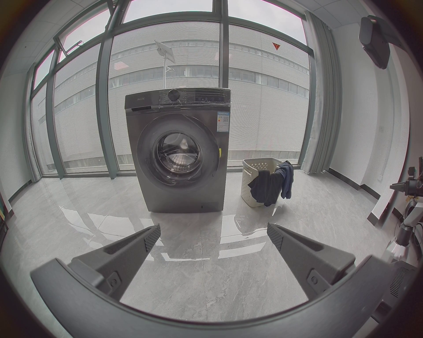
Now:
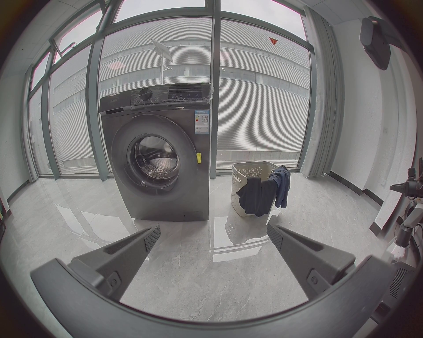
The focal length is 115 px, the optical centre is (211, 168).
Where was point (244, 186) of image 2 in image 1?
[255, 178]
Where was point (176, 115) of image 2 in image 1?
[200, 115]
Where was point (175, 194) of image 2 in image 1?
[196, 185]
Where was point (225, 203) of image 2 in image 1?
[235, 197]
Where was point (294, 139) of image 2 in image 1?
[295, 138]
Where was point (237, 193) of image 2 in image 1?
[248, 185]
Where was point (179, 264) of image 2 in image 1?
[201, 250]
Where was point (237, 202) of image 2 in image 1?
[248, 193]
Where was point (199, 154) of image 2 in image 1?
[220, 149]
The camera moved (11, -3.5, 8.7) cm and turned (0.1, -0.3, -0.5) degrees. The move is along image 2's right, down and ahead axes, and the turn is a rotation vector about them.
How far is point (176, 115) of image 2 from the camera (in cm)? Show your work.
Same point in image 1: (200, 115)
Lens distortion: too large to triangulate
Depth by eye ~ 47.1 cm
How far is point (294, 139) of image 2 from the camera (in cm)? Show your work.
Same point in image 1: (295, 138)
Lens distortion: too large to triangulate
Depth by eye ~ 145.3 cm
